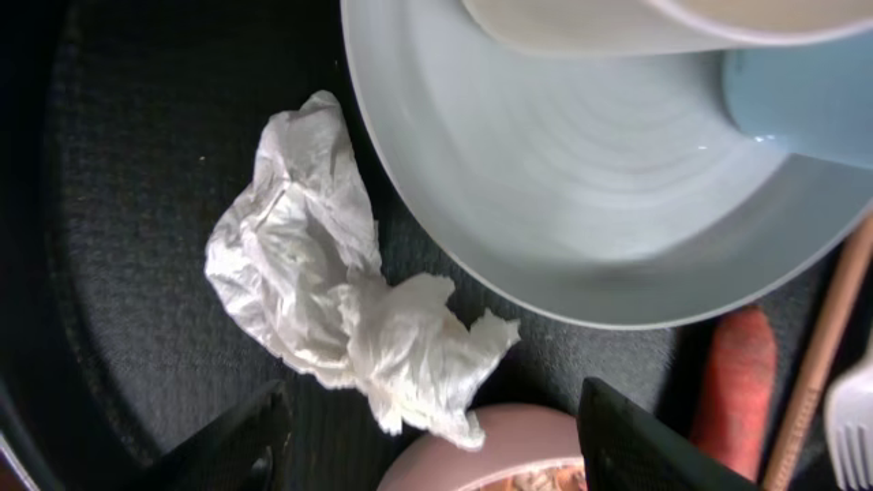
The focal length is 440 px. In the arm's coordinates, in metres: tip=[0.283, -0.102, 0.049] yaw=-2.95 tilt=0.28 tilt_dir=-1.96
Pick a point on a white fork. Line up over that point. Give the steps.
White fork: pixel (850, 394)
Spot straight below the gripper: (425, 374)
Error right in the picture ≈ 0.186 m
Error up in the picture ≈ -0.046 m
Picture right, in the arm's axes = (cos(yaw), sin(yaw)) = (cos(-2.95), sin(-2.95)) = (-0.982, -0.190)
Picture up, in the arm's axes = (-sin(yaw), cos(yaw)) = (0.190, -0.982)
Move = error right × picture right + error up × picture up = 0.186 × (-0.982, -0.190) + (-0.046) × (0.190, -0.982) = (-0.191, 0.010) m
Target = tip + move = (0.283, -0.102) + (-0.191, 0.010) = (0.092, -0.092) m
Distance to move = √((-0.191)² + 0.010²) = 0.191 m
Lined up to begin with (within 0.02 m)? 0.191 ≥ 0.02, so no
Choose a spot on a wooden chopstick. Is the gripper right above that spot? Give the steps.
Wooden chopstick: pixel (853, 265)
Spot straight below the gripper: (425, 374)
Error right in the picture ≈ 0.173 m
Error up in the picture ≈ 0.010 m
Picture right, in the arm's axes = (cos(yaw), sin(yaw)) = (cos(-2.95), sin(-2.95)) = (-0.982, -0.190)
Picture up, in the arm's axes = (-sin(yaw), cos(yaw)) = (0.190, -0.982)
Move = error right × picture right + error up × picture up = 0.173 × (-0.982, -0.190) + 0.010 × (0.190, -0.982) = (-0.168, -0.043) m
Target = tip + move = (0.283, -0.102) + (-0.168, -0.043) = (0.115, -0.145) m
Distance to move = √((-0.168)² + (-0.043)²) = 0.173 m
Lined up (within 0.02 m)? 0.173 ≥ 0.02, so no
